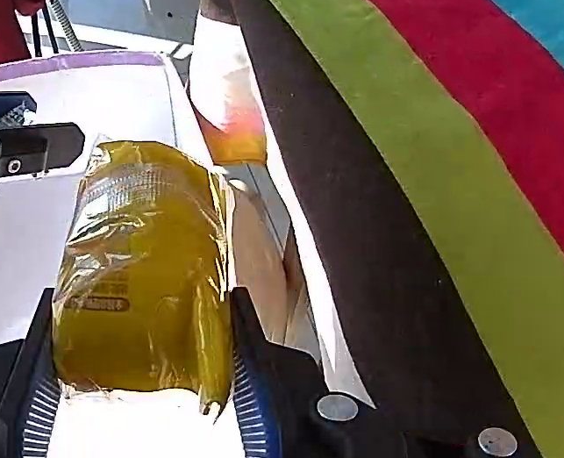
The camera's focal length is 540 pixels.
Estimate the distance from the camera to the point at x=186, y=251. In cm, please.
10.6 cm
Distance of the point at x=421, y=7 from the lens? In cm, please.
21.9 cm
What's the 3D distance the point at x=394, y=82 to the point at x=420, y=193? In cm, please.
5.0 cm
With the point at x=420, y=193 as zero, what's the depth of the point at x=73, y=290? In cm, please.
-6.3 cm
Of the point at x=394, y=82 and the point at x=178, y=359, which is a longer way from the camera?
the point at x=394, y=82
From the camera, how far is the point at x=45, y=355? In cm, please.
9.2 cm
